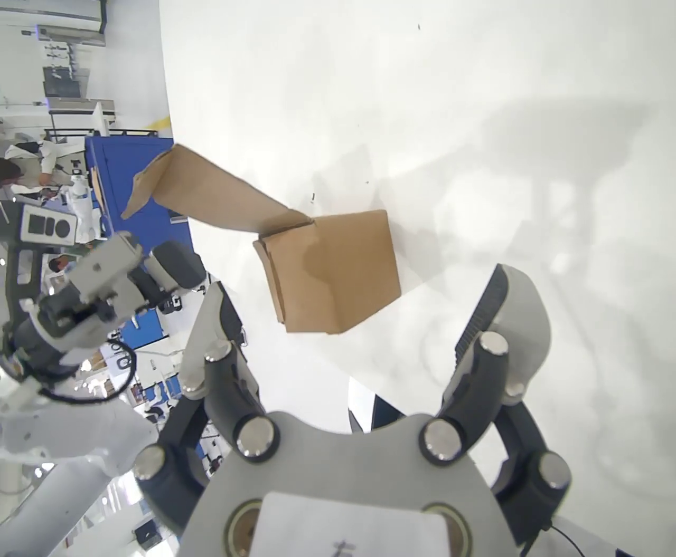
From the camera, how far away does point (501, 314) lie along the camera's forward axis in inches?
3.09

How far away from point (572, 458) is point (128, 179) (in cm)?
137.3

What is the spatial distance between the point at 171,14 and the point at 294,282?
0.619m

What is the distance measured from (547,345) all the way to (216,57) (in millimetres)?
497

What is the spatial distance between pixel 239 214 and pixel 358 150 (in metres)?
0.125

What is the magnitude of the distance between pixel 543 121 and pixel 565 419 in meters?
0.194

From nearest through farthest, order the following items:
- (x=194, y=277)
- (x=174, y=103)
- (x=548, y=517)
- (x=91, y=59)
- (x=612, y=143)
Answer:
1. (x=548, y=517)
2. (x=612, y=143)
3. (x=194, y=277)
4. (x=174, y=103)
5. (x=91, y=59)

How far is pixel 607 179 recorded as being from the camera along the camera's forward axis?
0.125 metres

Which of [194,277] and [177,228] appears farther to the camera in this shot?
[177,228]

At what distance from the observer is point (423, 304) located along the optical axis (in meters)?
0.219

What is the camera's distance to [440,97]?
6.71 inches

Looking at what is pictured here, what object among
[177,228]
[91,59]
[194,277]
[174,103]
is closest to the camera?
[194,277]

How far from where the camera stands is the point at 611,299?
0.135 metres

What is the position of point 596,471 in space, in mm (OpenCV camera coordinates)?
(173, 143, 156)

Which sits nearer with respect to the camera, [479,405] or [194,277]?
[479,405]

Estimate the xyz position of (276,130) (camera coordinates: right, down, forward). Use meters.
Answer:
(-0.082, -0.161, 0.296)

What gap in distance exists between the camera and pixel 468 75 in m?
0.156

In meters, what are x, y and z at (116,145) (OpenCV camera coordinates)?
(-0.877, -0.456, 0.890)

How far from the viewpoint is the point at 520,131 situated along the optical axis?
0.146 meters

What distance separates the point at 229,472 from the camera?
53 millimetres

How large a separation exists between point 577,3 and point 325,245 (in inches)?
7.28

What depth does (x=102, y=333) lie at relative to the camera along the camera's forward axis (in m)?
0.192

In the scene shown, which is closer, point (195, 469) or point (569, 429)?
point (195, 469)
